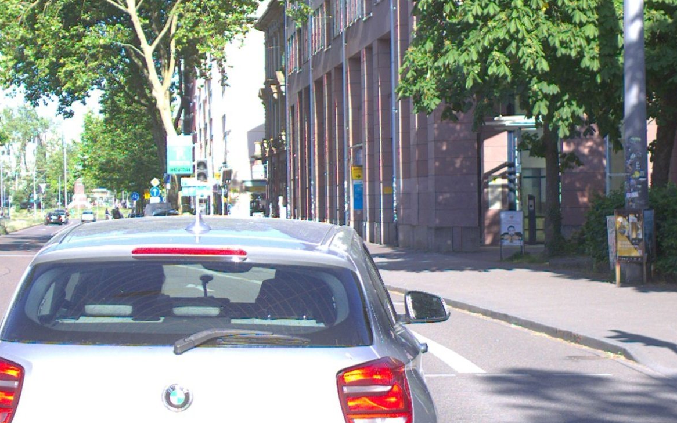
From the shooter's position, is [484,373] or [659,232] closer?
[484,373]

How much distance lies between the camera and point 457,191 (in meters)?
58.1

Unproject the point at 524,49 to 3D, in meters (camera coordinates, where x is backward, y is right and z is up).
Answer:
(-37.92, 3.53, 3.07)

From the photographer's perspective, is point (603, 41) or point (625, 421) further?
point (603, 41)

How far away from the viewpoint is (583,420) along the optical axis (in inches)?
558

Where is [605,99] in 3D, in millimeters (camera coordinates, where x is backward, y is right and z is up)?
(-37102, 4947, 2063)

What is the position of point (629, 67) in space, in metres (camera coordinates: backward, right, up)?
(-35.70, 5.19, 2.56)

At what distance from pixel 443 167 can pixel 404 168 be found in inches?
369

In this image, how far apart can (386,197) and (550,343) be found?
52.7 m

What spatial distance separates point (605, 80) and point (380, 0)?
135 ft

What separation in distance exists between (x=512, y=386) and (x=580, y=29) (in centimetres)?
1954

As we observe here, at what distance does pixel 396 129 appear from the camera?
7106cm

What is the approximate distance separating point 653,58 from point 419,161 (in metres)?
32.1

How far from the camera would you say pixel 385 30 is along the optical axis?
74.2 meters

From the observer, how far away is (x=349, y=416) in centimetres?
645

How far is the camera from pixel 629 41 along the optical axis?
35782 mm

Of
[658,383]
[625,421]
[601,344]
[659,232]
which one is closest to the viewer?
[625,421]

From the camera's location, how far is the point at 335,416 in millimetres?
6436

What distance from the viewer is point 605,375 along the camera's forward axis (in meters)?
17.8

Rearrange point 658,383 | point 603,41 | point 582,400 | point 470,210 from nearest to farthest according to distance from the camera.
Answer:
point 582,400, point 658,383, point 603,41, point 470,210

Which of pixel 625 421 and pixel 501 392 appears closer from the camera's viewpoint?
pixel 625 421

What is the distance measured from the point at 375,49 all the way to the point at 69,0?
12605 mm

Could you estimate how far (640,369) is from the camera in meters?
18.5
